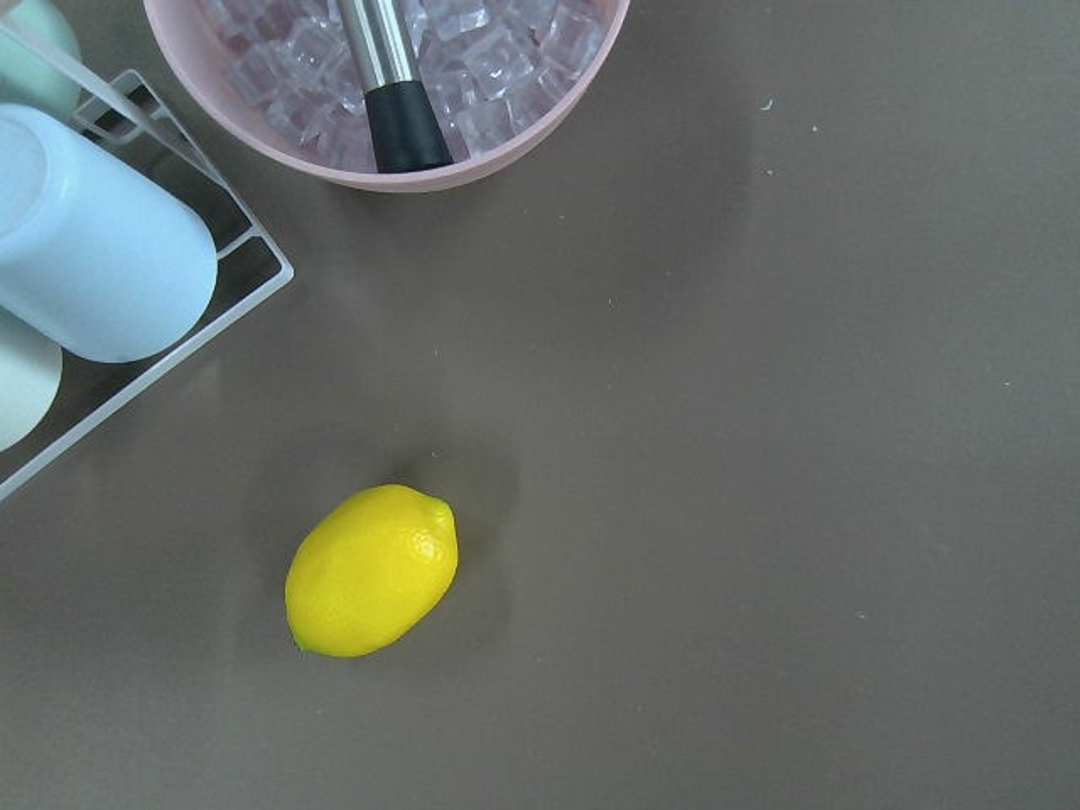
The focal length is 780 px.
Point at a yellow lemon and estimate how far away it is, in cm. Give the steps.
Pixel: (368, 572)
Edge pixels: (295, 637), (445, 503)
Apparent size = √((445 - 295)² + (637 - 503)²) = 201 px
Real size ≈ 8.8 cm
Distance from the camera = focal length · real size / apparent size = 780 · 8.8 / 201 = 34.1 cm
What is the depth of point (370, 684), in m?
0.393
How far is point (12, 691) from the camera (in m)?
0.394
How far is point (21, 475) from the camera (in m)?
0.392
